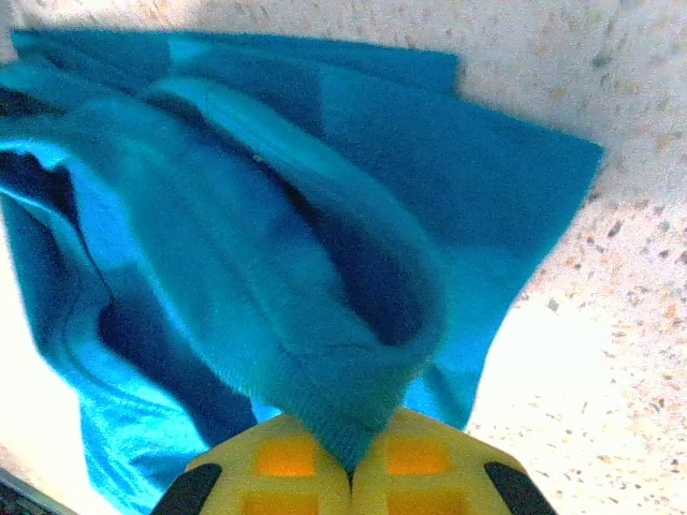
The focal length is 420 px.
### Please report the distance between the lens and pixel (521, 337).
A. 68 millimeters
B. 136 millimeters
B

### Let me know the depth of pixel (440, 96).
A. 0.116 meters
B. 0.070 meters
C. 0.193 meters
A

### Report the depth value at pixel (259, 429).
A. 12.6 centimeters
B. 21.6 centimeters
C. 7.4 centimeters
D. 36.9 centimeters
C

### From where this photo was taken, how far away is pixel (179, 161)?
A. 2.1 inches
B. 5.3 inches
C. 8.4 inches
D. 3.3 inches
B

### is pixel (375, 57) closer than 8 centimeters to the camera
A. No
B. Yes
A

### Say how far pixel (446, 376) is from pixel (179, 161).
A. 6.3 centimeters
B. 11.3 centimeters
B

